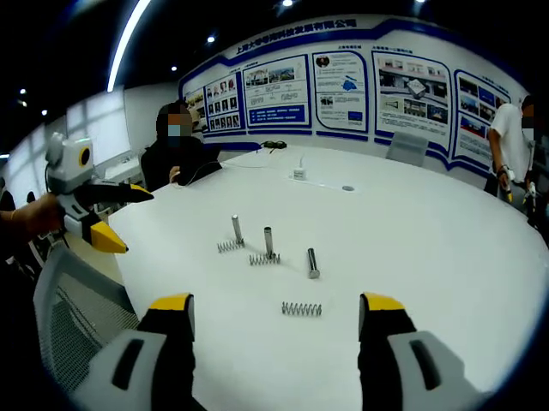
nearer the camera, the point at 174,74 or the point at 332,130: the point at 332,130
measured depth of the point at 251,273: 0.3 meters
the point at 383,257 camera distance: 0.3 meters
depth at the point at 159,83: 3.0 meters
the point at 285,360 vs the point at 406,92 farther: the point at 406,92
